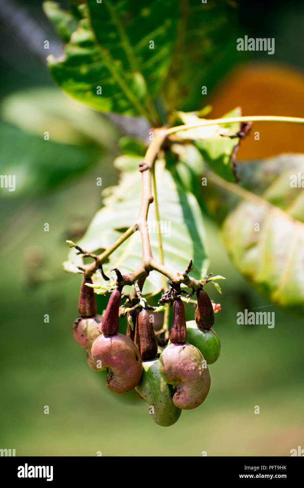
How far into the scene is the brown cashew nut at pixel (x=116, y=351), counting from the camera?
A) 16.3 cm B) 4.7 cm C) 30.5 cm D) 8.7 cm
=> C) 30.5 cm
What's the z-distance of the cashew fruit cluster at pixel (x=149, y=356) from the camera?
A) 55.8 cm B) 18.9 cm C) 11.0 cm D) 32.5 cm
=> D) 32.5 cm
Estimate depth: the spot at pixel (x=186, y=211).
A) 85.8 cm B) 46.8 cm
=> B) 46.8 cm
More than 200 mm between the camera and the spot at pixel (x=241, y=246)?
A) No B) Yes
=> B) Yes
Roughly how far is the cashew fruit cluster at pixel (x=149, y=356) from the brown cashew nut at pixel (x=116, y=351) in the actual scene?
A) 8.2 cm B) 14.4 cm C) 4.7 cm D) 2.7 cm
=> D) 2.7 cm
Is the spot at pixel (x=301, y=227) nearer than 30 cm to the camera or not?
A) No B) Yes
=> A) No
